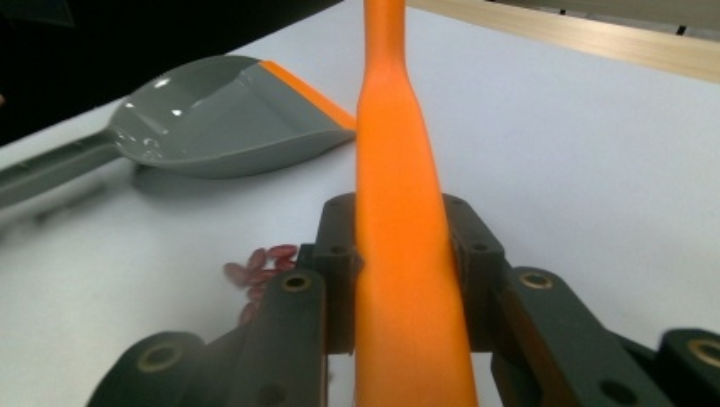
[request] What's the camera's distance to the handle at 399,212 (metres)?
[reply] 0.087 metres.
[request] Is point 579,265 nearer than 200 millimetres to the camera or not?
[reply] Yes.
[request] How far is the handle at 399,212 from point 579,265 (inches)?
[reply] It comes to 4.5 inches.
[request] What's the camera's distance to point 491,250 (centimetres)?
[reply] 7.6 centimetres or so.
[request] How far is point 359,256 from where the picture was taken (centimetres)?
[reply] It's about 8.3 centimetres away.
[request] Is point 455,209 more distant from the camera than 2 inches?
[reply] Yes.
